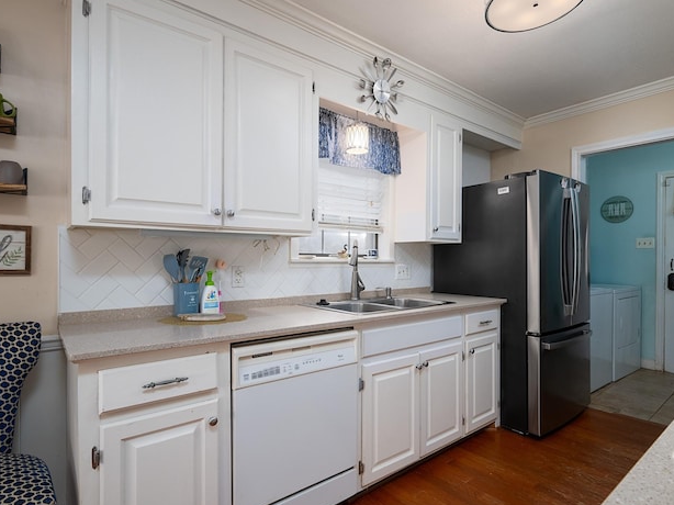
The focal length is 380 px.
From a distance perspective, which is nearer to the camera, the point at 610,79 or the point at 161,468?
the point at 161,468

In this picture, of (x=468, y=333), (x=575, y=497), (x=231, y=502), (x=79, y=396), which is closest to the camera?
(x=79, y=396)

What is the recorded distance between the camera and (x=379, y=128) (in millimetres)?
2703

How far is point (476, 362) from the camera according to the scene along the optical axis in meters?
2.54

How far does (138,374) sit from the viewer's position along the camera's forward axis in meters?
1.25

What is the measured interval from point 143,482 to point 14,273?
1.00m

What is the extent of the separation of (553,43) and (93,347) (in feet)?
9.50

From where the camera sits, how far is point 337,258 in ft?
8.57

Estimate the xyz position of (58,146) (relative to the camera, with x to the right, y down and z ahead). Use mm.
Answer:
(-1195, -455, 1629)

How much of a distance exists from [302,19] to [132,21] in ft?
2.91

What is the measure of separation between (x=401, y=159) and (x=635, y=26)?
1.54m

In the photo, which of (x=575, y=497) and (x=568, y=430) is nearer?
(x=575, y=497)

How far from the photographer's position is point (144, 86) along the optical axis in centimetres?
154

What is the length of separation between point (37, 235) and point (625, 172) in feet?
17.9

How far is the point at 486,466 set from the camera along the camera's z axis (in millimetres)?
2227

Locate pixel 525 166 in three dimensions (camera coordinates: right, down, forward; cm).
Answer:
(186, -85, 375)

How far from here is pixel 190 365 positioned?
1.36 m

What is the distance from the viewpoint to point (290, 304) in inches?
90.4

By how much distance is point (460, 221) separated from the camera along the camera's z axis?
2.97 metres

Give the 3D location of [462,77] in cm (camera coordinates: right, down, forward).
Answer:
(93, -130, 281)

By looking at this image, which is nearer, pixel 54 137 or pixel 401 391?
pixel 54 137

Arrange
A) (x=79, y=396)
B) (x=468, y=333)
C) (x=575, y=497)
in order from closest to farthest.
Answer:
(x=79, y=396)
(x=575, y=497)
(x=468, y=333)

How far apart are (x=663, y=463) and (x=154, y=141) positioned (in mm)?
1774
